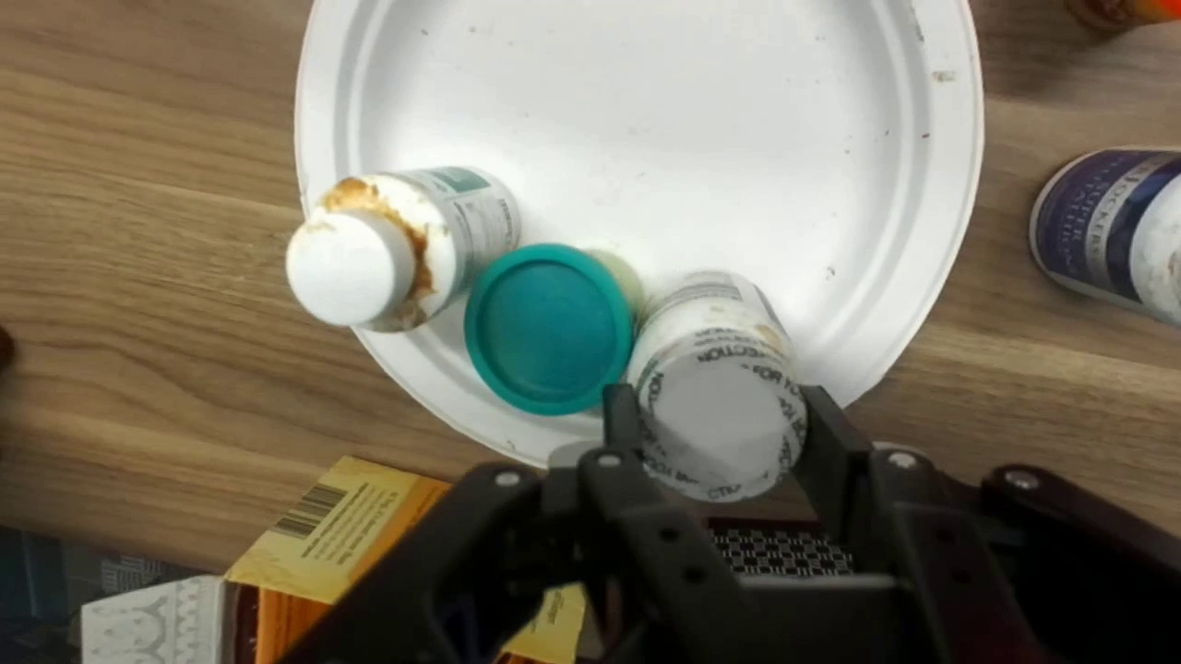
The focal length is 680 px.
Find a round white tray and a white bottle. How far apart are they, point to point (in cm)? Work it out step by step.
Round white tray: at (744, 136), depth: about 22.8 cm
White bottle: at (403, 231), depth: about 17.0 cm
Difference across the image: about 10.7 cm
Depth difference = 22.8 - 17.0 = 5.8 cm
Straight-line distance = sqrt(difference across the image^2 + depth difference^2) = sqrt(10.7^2 + 5.8^2) = 12.2 cm
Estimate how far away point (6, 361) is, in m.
0.287
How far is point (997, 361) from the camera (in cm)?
23.8
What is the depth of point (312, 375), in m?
0.274
